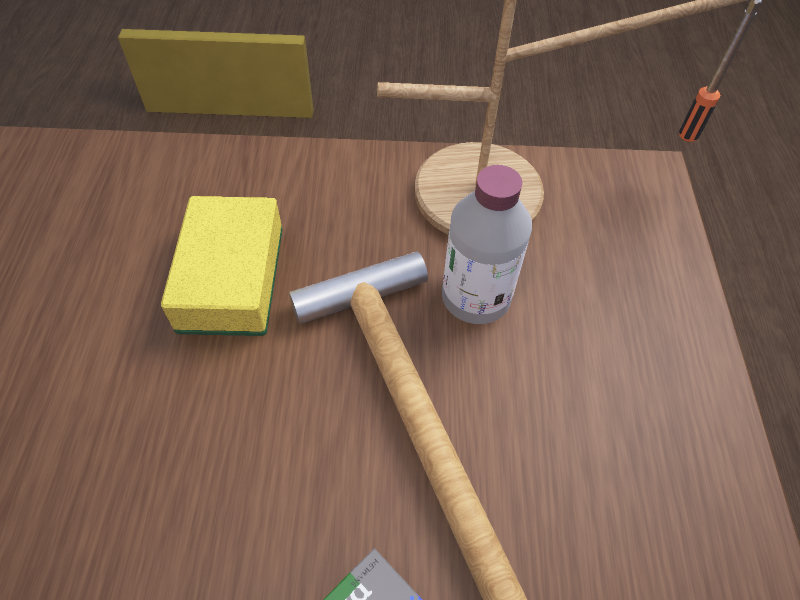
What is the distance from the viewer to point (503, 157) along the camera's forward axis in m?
0.61

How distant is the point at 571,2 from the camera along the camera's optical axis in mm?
2381

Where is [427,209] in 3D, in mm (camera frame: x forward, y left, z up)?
(570, -24, 80)

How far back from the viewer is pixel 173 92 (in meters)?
1.93

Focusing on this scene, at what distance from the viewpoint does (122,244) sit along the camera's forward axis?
1.832ft

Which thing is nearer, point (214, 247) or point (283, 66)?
point (214, 247)

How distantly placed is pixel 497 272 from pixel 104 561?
32.4cm

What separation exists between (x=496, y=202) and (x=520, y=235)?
0.04m

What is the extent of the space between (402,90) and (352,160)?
143 mm

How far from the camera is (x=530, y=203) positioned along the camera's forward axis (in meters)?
0.57

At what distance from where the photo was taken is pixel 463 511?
1.344ft

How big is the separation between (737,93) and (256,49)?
153.7 cm

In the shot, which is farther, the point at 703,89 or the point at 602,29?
the point at 703,89

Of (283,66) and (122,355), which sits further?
(283,66)

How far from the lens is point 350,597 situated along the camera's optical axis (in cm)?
37.7

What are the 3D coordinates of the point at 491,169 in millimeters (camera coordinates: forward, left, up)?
(431, -61, 88)

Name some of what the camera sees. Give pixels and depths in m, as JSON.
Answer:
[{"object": "hammer", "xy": [416, 409], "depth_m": 0.448}, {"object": "screwdriver", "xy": [710, 93], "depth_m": 0.521}]

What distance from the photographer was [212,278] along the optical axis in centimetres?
48.9
